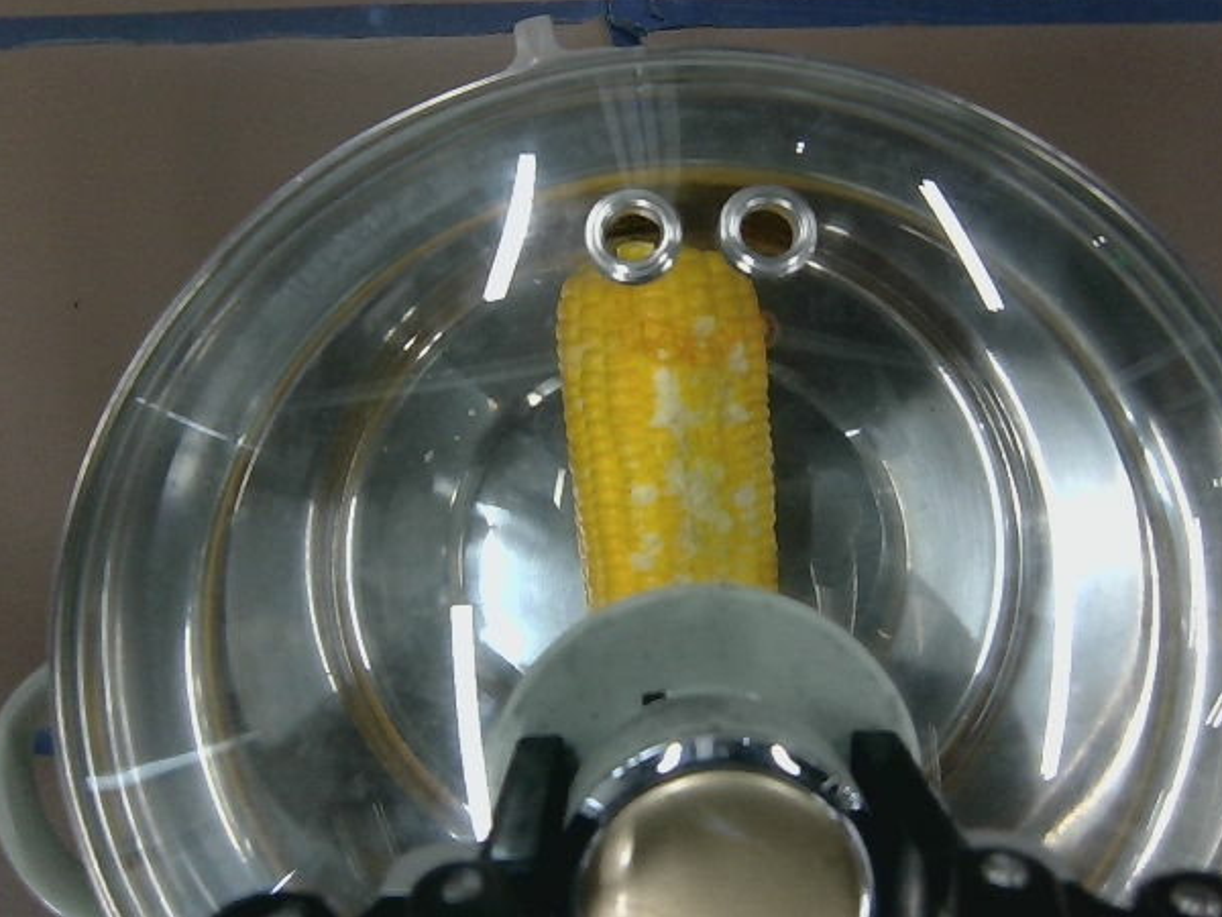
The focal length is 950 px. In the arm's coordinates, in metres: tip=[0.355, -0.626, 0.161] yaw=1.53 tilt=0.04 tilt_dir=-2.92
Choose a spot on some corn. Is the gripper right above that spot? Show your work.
Corn: at (660, 357)
Going straight down, the gripper lands at: (705, 785)
Offset right in the image ~ -0.005 m
Offset up in the image ~ 0.074 m
Image right, in the arm's axes = (cos(yaw), sin(yaw)) = (cos(1.53), sin(1.53)) = (0.041, 0.999)
Image up, in the arm's axes = (-sin(yaw), cos(yaw)) = (-0.999, 0.041)
Move = offset right * image right + offset up * image up = -0.005 * (0.041, 0.999) + 0.074 * (-0.999, 0.041) = (-0.074, -0.002) m
Goal = tip + move = (0.355, -0.626) + (-0.074, -0.002) = (0.281, -0.628) m
Length of the move = sqrt((-0.074)**2 + (-0.002)**2) = 0.074 m
Lined up (within 0.02 m)? 0.074 >= 0.02, so no
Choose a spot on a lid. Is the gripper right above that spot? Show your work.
Lid: at (1027, 443)
Going straight down, the gripper lands at: (705, 785)
Offset right in the image ~ 0.088 m
Offset up in the image ~ 0.050 m
Image right, in the arm's axes = (cos(yaw), sin(yaw)) = (cos(1.53), sin(1.53)) = (0.041, 0.999)
Image up, in the arm's axes = (-sin(yaw), cos(yaw)) = (-0.999, 0.041)
Move = offset right * image right + offset up * image up = 0.088 * (0.041, 0.999) + 0.050 * (-0.999, 0.041) = (-0.046, 0.090) m
Goal = tip + move = (0.355, -0.626) + (-0.046, 0.090) = (0.309, -0.536) m
Length of the move = sqrt((-0.046)**2 + 0.090**2) = 0.101 m
Lined up (within 0.02 m)? 0.101 >= 0.02, so no
